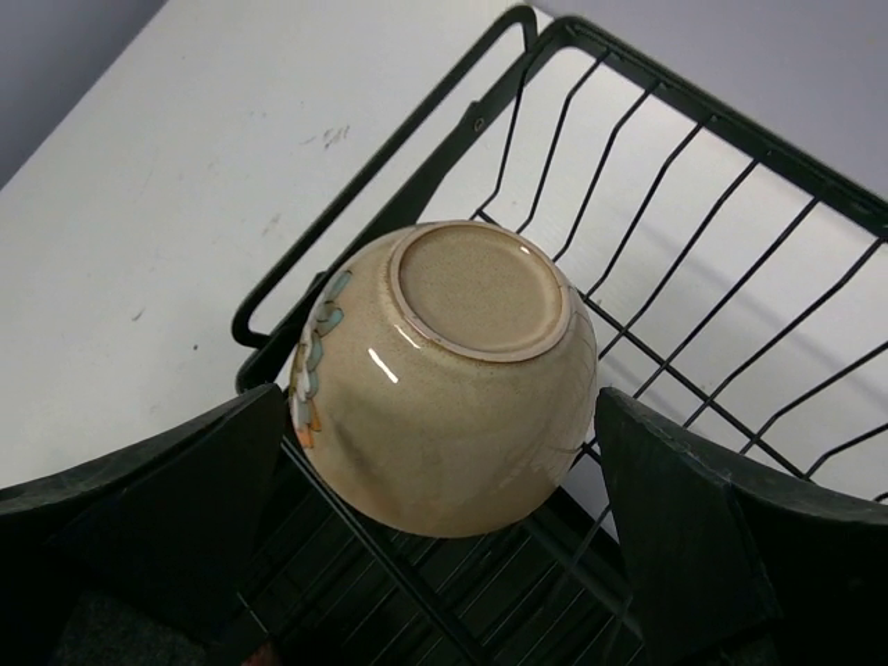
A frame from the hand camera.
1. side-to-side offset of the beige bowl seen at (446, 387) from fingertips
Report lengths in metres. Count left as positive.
-0.003
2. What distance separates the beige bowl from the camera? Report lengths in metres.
0.151
